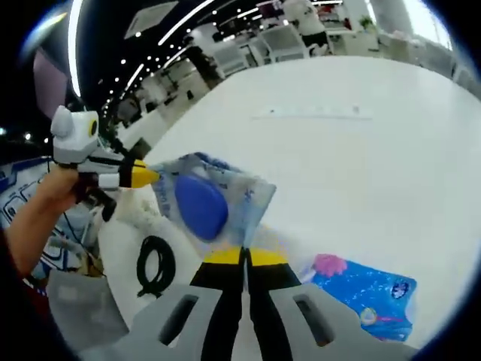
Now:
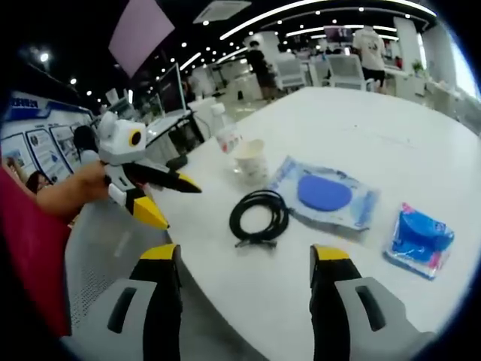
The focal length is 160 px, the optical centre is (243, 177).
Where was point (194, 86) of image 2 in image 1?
[142, 99]
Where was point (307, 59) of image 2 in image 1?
[246, 42]
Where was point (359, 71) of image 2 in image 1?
[298, 39]
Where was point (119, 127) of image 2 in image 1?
moved
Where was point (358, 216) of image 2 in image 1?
hidden
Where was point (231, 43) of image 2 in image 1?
[172, 46]
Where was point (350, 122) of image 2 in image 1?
[266, 107]
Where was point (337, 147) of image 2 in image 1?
[236, 154]
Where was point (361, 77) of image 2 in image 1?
[302, 45]
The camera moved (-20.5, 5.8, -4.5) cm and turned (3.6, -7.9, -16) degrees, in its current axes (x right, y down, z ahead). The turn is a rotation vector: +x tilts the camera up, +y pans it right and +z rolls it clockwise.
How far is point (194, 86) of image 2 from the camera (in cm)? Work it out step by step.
In image 1: (142, 99)
Lens distortion: too large to triangulate
Depth ≈ 408.6 cm
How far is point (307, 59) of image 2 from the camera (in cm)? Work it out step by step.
In image 1: (246, 42)
Lens distortion: too large to triangulate
Depth ≈ 252.4 cm
